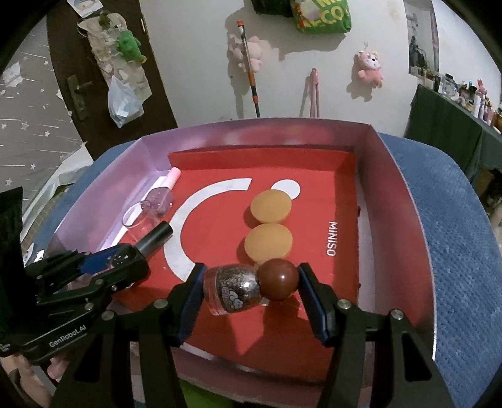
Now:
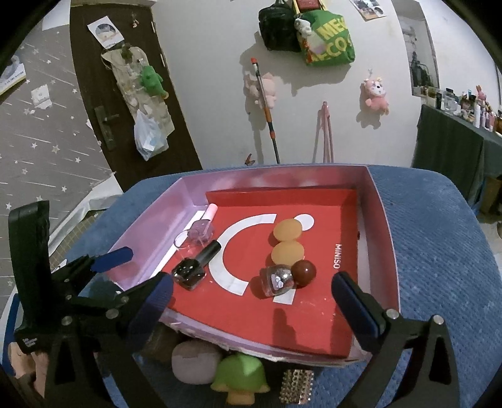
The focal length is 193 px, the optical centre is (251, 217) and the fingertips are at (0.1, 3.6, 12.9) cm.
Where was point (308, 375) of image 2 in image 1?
out of view
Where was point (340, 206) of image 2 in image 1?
[334, 171]
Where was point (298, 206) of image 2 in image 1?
[281, 169]
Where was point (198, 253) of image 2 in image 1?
[145, 236]
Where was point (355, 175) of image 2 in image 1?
[355, 135]
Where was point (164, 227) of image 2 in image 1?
[122, 198]
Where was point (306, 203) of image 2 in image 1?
[290, 166]
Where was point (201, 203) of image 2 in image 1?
[165, 167]
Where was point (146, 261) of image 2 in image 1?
[101, 241]
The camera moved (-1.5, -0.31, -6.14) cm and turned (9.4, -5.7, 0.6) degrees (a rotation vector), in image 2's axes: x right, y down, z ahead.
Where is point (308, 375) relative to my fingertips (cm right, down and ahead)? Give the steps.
Same point in image 1: out of view, so can't triangulate
Estimated depth: about 10.5 cm
Right of the camera: about 4.3 cm
Down from the camera: about 11.9 cm
Offset = (right, down, depth) - fingertips = (4.3, 11.9, 10.5) - (0.1, 3.6, 12.9) = (4.2, 8.3, -2.4) cm
If I closed now, would that point be between the fingertips? no
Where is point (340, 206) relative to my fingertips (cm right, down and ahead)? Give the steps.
Same point in image 1: (334, 171)
Lens distortion: too large to triangulate
Estimated depth: about 25.9 cm
Right of the camera: about 12.9 cm
Down from the camera: about -1.7 cm
Offset = (right, down, depth) - fingertips = (12.9, -1.7, 25.9) - (0.1, 3.6, 12.9) = (12.8, -5.3, 13.0) cm
If I closed now, would that point be between the fingertips? no
